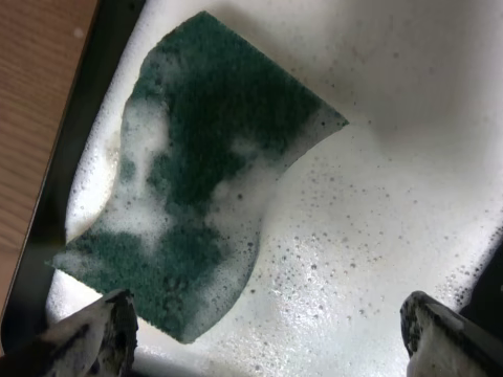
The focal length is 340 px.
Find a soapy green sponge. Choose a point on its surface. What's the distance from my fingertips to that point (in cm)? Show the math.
Where the fingertips would meet: pixel (265, 309), depth ≈ 9.5 cm
Soapy green sponge: pixel (194, 179), depth ≈ 13.8 cm
Ahead = object depth - fingertip depth = 13.8 - 9.5 = 4.3 cm
Right of the fingertips ≈ -2.9 cm
Down from the fingertips ≈ -3.8 cm
Total distance = sqrt(ahead^2 + right^2 + down^2) = sqrt(4.3^2 + (-2.9)^2 + (-3.8)^2) = 6.4 cm
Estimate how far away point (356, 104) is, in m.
0.154
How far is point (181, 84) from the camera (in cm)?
13.1
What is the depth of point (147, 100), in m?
0.133
